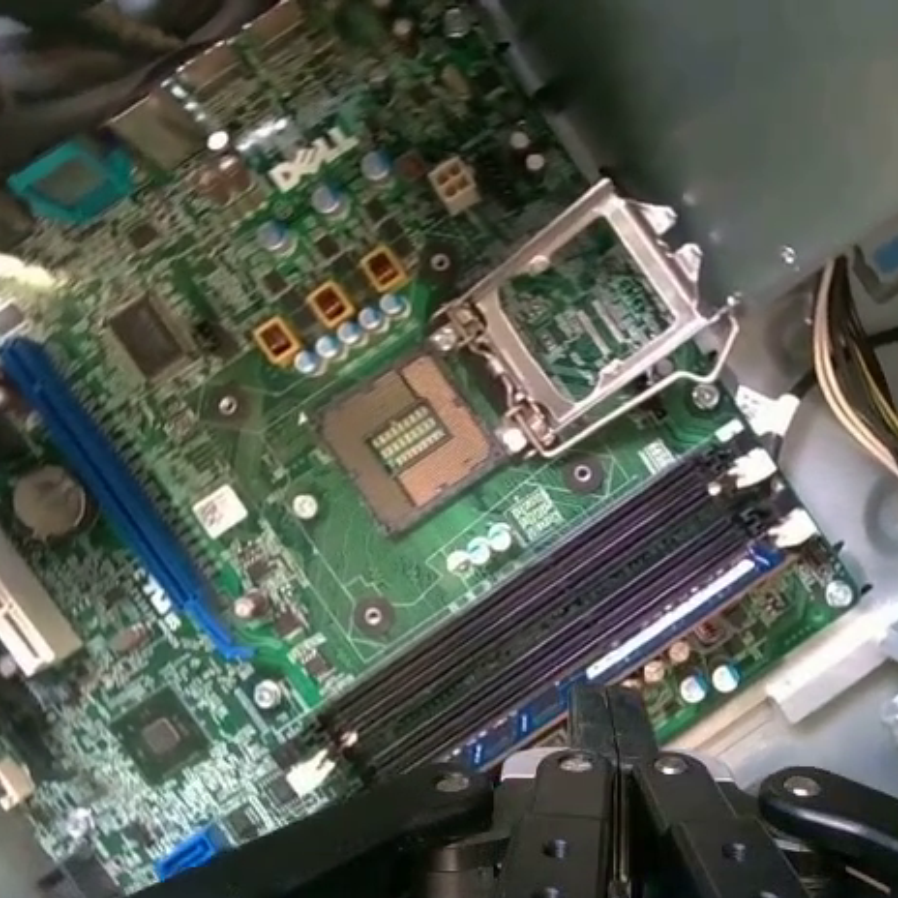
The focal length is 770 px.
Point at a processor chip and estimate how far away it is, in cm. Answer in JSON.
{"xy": [403, 434], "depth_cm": 22.4}
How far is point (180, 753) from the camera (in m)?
0.224
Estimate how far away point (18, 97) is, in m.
0.155
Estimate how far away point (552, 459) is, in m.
0.226
